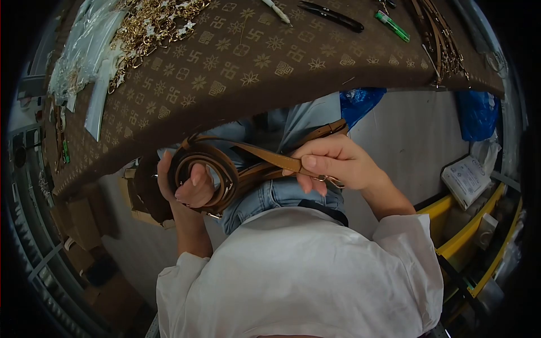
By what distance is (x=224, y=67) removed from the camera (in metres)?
0.203

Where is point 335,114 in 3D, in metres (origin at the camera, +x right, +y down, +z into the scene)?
(0.164, -0.138, 0.394)

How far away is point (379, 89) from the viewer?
0.672 meters

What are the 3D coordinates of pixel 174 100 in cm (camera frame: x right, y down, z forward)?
(-14.2, -10.3, 21.5)

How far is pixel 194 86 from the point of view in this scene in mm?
210

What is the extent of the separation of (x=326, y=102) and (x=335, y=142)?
245 millimetres

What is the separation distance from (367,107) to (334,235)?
793 millimetres

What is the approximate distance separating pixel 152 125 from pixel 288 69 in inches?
8.96

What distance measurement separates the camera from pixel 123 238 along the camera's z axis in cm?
105.2

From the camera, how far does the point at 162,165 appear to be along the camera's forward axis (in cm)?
17.2

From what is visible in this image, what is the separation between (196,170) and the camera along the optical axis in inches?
6.89

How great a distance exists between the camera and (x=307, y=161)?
0.181 m

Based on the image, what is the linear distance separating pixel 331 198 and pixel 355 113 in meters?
0.625

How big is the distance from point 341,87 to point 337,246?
9.46 inches

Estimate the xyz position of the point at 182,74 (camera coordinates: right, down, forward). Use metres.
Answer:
(-0.129, -0.141, 0.205)

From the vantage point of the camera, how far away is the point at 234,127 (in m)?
0.661

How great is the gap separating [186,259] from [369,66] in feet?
1.398

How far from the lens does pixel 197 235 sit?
27.1 centimetres
